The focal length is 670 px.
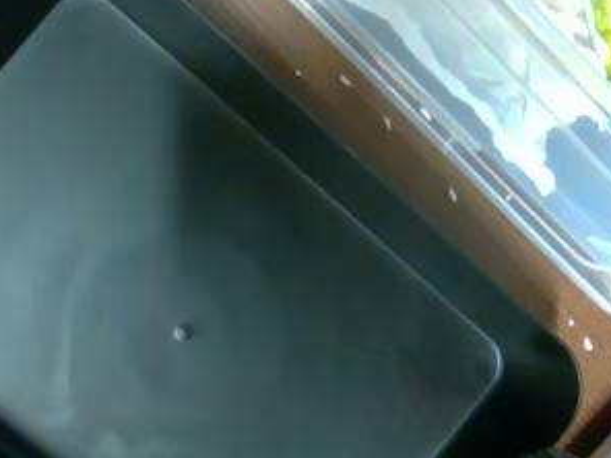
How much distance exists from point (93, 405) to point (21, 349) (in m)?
0.04

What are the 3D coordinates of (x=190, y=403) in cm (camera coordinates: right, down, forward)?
(-4.8, 7.3, 27.4)

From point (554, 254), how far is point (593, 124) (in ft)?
0.36

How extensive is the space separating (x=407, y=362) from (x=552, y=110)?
123 mm

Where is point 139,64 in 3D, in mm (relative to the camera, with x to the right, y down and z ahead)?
(-67, -66, 264)

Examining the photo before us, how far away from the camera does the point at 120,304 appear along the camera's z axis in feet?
0.87

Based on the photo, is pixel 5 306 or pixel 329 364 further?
pixel 329 364

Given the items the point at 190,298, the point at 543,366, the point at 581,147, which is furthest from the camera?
the point at 543,366

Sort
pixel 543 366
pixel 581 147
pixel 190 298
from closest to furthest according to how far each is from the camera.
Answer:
1. pixel 581 147
2. pixel 190 298
3. pixel 543 366

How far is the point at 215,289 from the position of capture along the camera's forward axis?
0.904 feet

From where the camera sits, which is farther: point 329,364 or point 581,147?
point 329,364

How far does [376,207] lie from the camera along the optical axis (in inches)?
11.21

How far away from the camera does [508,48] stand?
216 millimetres

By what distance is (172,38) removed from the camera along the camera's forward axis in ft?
0.85

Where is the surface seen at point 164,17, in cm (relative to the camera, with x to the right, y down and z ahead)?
(-5.4, -8.0, 25.2)

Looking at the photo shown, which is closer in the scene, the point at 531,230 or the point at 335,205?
the point at 335,205

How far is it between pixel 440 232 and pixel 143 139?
0.411ft

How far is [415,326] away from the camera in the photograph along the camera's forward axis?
0.30m

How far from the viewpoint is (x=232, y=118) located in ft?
0.90

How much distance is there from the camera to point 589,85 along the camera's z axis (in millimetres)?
202

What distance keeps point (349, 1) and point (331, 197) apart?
0.260ft

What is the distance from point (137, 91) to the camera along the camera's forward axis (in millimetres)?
264

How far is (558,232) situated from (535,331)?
0.05 metres
